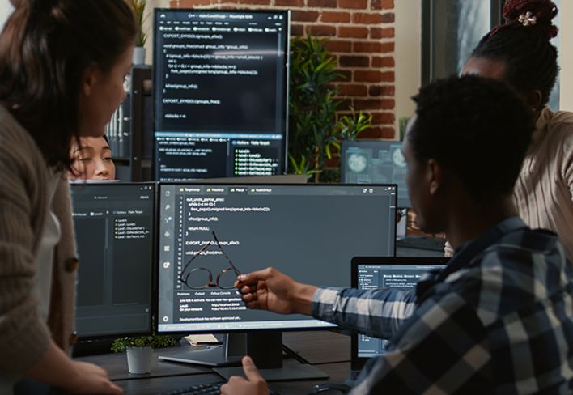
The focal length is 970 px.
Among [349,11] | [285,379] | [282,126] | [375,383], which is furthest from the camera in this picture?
[349,11]

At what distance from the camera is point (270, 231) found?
2162 mm

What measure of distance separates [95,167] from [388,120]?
11.2ft

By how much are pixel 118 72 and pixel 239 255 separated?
838 millimetres

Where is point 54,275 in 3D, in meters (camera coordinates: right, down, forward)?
(-0.35, 0.12, 1.47)

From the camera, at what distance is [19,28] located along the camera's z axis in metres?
1.31

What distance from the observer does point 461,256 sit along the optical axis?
4.19ft

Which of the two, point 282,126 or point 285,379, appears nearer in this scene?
point 285,379

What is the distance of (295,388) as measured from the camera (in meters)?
2.04

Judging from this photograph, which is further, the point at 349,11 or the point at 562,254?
the point at 349,11

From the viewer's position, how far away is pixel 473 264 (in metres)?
1.23

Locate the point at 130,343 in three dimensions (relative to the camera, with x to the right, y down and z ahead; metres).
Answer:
(-0.35, 0.33, 2.17)

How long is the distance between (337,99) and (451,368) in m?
5.17

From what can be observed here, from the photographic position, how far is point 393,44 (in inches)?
249

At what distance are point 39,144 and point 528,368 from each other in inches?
27.5

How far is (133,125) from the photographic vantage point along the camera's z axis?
4727 millimetres

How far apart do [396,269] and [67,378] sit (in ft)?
3.21

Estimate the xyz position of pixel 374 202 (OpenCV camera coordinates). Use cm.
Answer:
(20, 1, 222)

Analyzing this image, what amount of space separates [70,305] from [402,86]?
504 cm

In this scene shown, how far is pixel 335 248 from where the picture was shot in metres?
2.20

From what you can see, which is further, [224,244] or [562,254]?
[224,244]

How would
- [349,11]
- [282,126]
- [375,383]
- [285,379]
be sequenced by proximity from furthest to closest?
[349,11], [282,126], [285,379], [375,383]

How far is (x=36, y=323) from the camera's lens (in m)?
1.23
